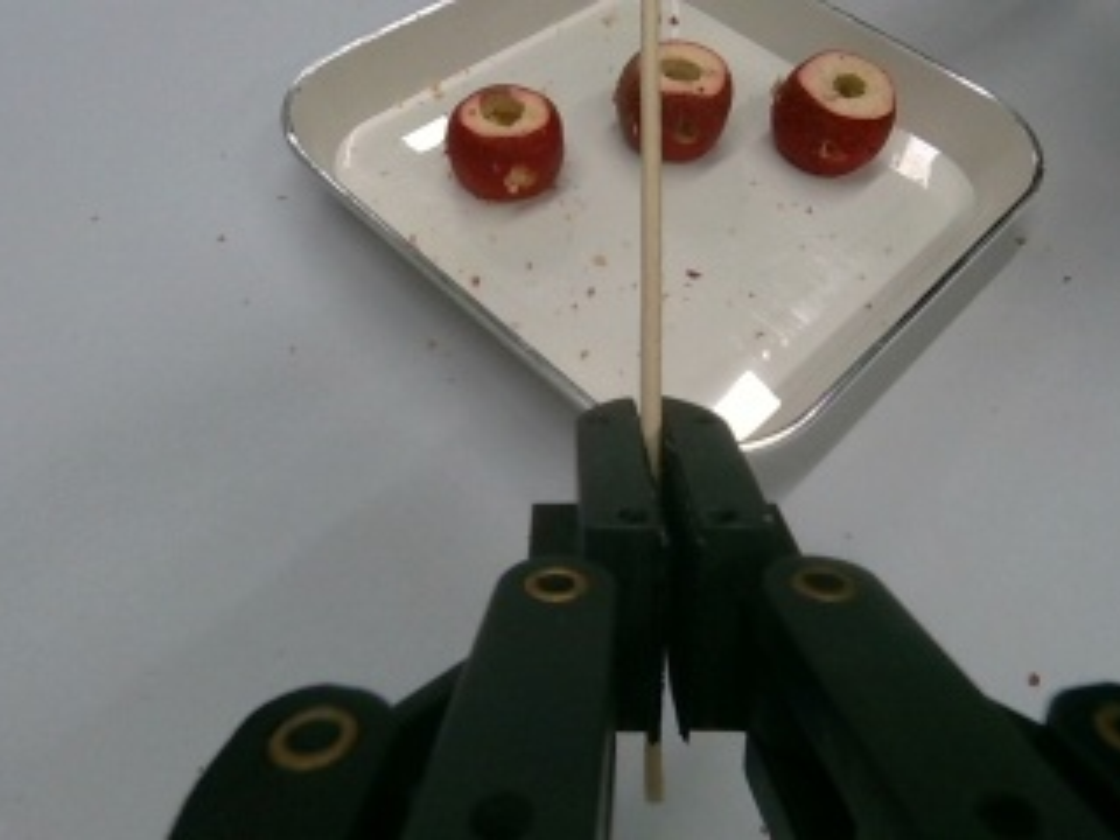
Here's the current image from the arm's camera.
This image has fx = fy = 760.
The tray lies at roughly 0.187 metres from the camera.
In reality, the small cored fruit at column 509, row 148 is 0.028 metres wide.
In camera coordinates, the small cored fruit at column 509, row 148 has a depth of 0.177 metres.
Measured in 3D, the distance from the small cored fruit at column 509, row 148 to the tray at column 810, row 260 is 0.078 metres.
